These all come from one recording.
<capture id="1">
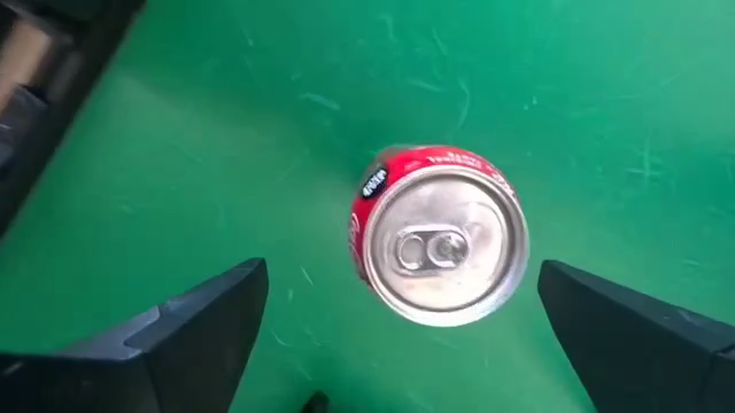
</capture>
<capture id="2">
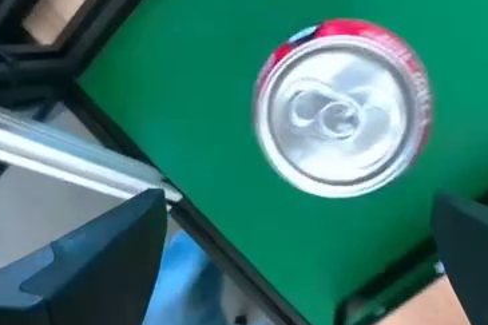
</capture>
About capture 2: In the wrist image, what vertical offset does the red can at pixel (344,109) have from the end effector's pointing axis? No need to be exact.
Up 14 mm
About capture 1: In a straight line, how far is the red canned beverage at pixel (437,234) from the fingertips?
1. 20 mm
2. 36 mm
1. 20 mm
